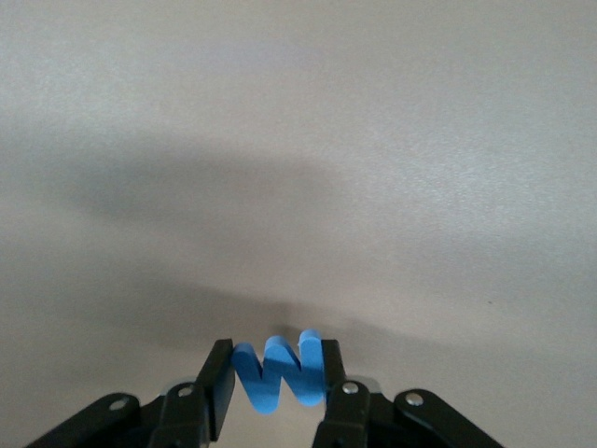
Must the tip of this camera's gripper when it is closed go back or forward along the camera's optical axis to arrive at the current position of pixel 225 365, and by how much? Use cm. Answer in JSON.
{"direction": "back", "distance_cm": 2.3}

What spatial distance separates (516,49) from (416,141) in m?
0.064

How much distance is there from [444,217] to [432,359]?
77 millimetres

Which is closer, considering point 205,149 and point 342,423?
point 342,423

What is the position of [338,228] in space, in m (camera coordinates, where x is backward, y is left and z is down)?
(-0.186, -0.019, 0.001)

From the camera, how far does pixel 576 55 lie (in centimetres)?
17.3

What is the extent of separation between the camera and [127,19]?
0.577 ft

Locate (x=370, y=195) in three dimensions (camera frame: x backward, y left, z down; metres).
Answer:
(-0.183, -0.036, -0.015)

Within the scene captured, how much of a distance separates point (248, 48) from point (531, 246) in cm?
17.5

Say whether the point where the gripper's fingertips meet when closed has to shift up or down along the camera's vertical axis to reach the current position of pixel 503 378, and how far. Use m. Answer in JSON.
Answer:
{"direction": "down", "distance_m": 0.023}

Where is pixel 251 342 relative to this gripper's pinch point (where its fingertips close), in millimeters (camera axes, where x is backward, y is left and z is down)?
(-31, 16, 3)

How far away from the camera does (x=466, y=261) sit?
18.6cm

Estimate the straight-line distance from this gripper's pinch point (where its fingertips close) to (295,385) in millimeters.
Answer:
20

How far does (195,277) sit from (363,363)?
101 millimetres

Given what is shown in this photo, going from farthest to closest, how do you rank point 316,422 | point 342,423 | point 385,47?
point 316,422 → point 385,47 → point 342,423

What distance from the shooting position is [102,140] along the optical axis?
18.3cm

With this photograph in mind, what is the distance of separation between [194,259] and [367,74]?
0.128 metres

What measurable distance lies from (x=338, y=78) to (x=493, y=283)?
132 mm

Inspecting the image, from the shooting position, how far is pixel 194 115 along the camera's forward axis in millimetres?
181

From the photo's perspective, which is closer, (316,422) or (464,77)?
(464,77)

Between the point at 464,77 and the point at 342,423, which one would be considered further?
the point at 464,77

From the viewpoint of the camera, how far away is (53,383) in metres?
0.200

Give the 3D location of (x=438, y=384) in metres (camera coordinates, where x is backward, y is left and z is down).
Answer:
(-0.195, -0.075, 0.086)

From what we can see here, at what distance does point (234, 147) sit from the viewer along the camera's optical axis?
182 millimetres

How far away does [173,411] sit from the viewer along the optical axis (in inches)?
4.12

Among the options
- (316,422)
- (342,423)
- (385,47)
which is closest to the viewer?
(342,423)

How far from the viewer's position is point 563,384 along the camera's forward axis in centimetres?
19.4
